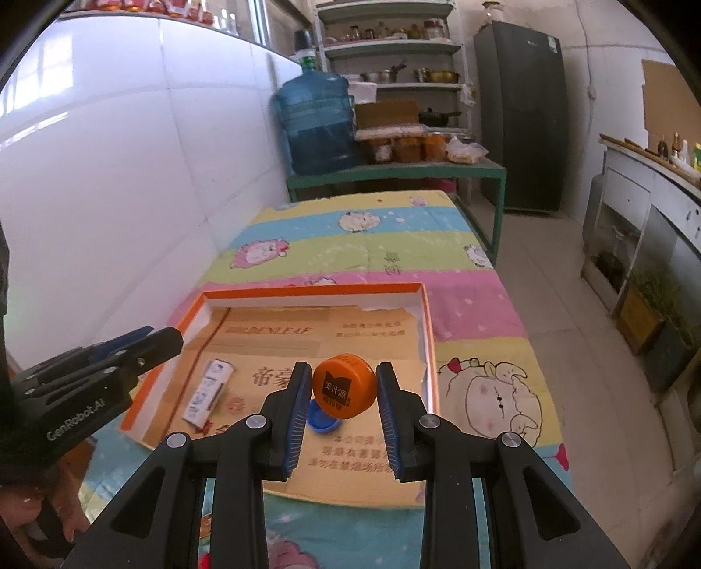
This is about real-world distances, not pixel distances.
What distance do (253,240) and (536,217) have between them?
202.6cm

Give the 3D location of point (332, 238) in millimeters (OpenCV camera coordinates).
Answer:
(-24, -111, 485)

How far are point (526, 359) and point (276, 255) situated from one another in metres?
0.42

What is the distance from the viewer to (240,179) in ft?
2.02

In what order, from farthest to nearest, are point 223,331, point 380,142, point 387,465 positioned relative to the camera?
point 380,142 > point 223,331 > point 387,465

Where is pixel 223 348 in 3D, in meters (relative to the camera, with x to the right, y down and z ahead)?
(-0.145, 0.058, 0.296)

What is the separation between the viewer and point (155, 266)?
36.0 cm

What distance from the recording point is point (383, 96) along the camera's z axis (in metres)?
1.64

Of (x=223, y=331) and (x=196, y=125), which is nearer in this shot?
(x=223, y=331)

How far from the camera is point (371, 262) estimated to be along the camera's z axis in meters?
0.40

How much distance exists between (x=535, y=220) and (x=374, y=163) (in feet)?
4.72

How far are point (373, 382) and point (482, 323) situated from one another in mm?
214

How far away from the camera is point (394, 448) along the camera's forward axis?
72mm

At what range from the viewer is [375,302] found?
1.036 feet

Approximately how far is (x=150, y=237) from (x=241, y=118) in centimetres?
46.4

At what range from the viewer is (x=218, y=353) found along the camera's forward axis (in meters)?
0.29

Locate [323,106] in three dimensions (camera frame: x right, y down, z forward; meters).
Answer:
(-0.077, -0.673, 0.766)

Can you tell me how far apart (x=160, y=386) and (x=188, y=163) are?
0.41 meters

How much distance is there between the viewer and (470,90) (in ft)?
4.20

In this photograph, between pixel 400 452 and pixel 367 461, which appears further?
pixel 367 461

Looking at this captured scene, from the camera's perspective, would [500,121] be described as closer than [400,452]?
No

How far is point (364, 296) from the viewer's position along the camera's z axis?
0.32 m

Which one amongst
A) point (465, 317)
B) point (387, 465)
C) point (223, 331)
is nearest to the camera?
point (387, 465)
